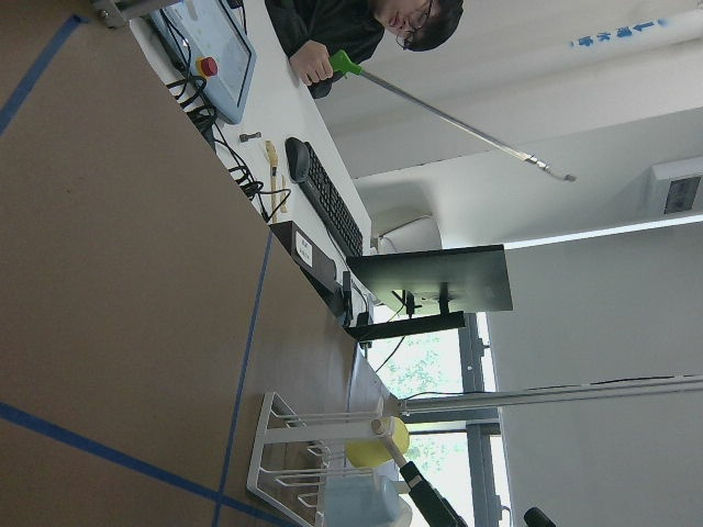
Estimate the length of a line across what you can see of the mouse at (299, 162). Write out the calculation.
True size ~ 10.1 cm
Edge pixels: (295, 137), (302, 181)
Size in the image = sqrt((302 - 295)**2 + (181 - 137)**2) = 45 px
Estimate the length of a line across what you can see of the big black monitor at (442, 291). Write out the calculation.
True size ~ 31.3 cm
Edge pixels: (376, 297), (509, 286)
Size in the image = sqrt((509 - 376)**2 + (297 - 286)**2) = 133 px
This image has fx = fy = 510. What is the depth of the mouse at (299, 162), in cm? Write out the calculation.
Depth = focal length * true size / size in the image = 510 * 10.1 / 45 = 114.5 cm
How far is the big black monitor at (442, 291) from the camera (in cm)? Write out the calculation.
Depth = focal length * true size / size in the image = 510 * 31.3 / 133 = 120.0 cm
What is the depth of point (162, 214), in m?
0.562
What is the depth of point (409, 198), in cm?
256.6
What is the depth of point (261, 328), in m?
0.738
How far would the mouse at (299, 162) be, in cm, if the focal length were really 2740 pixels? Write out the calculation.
Depth = focal length * true size / size in the image = 2740 * 10.1 / 45 = 615.0 cm
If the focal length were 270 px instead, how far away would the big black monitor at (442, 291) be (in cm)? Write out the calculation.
Depth = focal length * true size / size in the image = 270 * 31.3 / 133 = 63.5 cm
